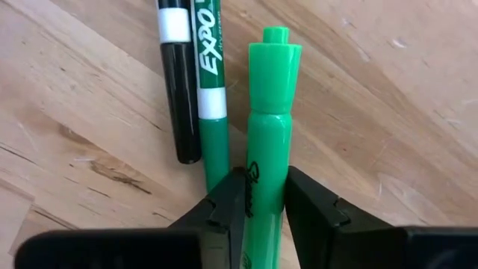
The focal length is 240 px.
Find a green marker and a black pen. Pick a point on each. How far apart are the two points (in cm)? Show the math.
Green marker: at (274, 55), depth ≈ 7.5 cm
Black pen: at (178, 89), depth ≈ 8.5 cm
Gap in the image plane ≈ 3.4 cm
Depth gap = 8.5 − 7.5 = 1.0 cm
Distance = √(gap in the image plane² + depth gap²) = √(3.4² + 1.0²) = 3.5 cm
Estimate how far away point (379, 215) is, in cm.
10.8
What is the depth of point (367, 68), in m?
0.090
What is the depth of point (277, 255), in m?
0.099
